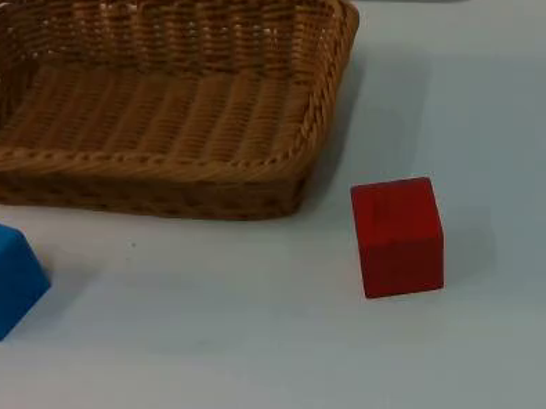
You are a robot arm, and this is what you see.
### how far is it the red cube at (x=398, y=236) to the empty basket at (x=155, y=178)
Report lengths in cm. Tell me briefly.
roughly 15.1 cm

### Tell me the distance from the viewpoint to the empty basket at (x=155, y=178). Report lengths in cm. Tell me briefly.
Roughly 50.1 cm.

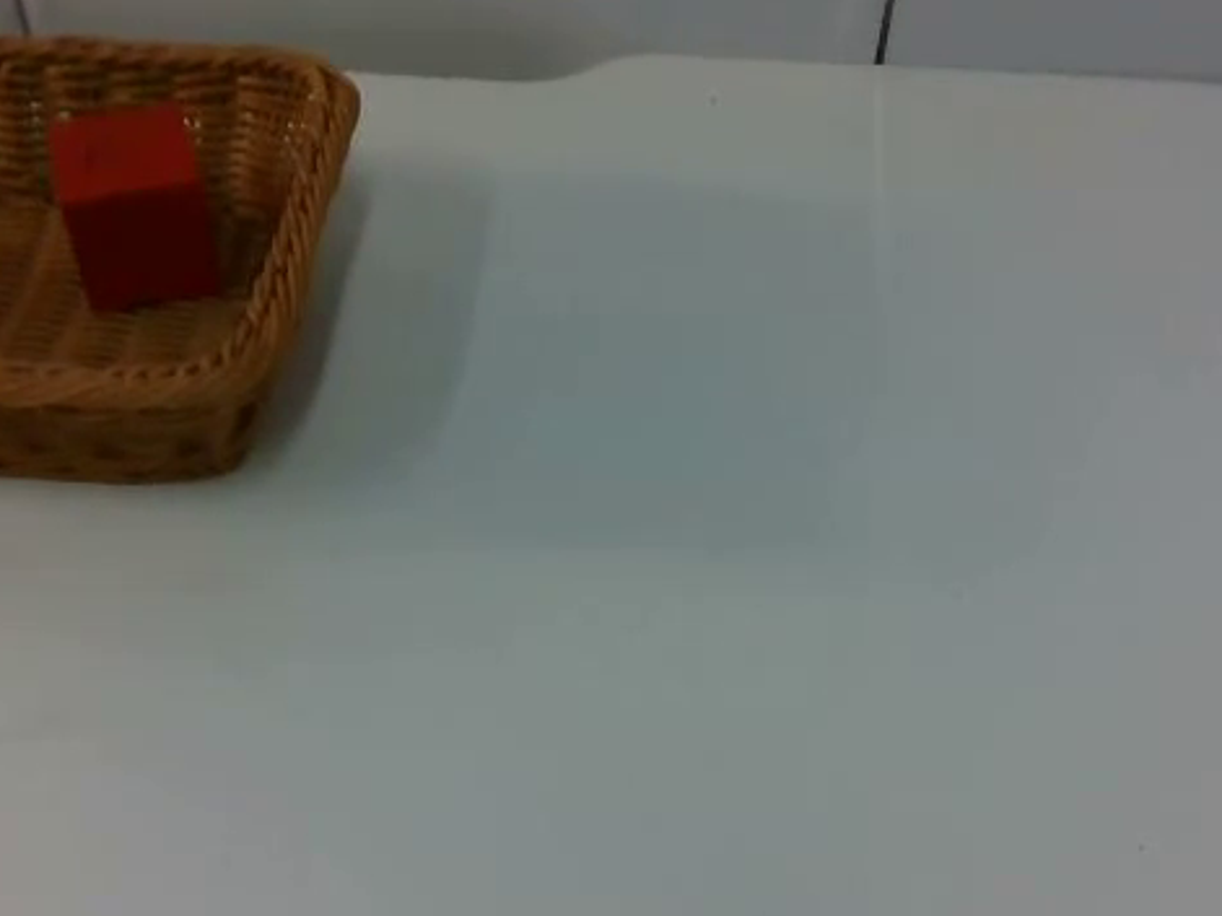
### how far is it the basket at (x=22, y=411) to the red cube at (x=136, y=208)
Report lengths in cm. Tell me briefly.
roughly 10.3 cm

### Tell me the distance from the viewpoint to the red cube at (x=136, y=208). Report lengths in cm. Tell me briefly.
Roughly 55.3 cm.

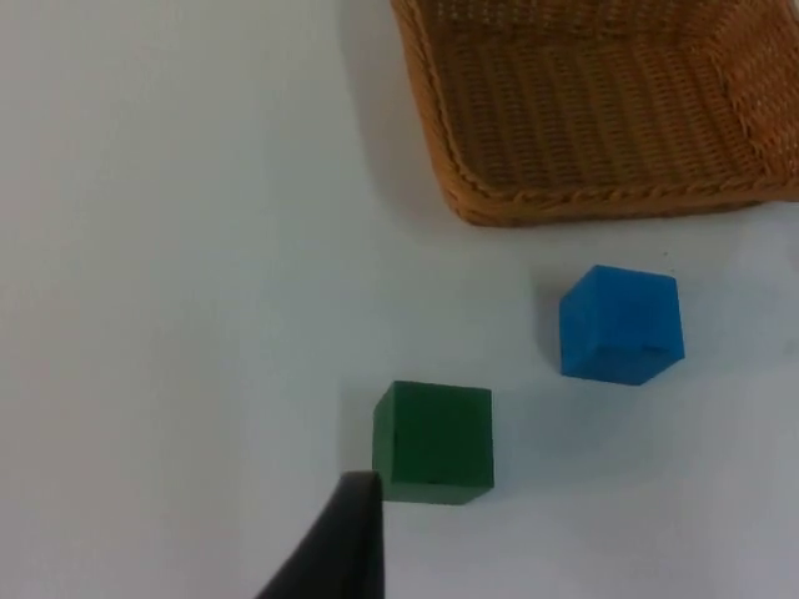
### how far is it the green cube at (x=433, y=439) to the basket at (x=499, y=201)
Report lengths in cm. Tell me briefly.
roughly 13.4 cm

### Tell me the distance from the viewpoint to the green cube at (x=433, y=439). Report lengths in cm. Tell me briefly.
Roughly 35.8 cm.

